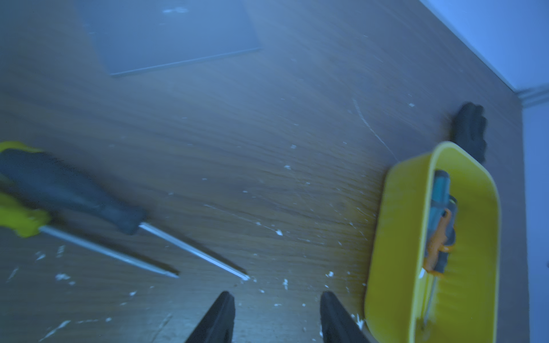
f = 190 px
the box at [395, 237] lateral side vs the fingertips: right
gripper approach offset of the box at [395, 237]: 10.4 centimeters
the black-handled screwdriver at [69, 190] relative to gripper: left 13.3 centimeters, then up 3.0 centimeters, then forward 4.7 centimeters
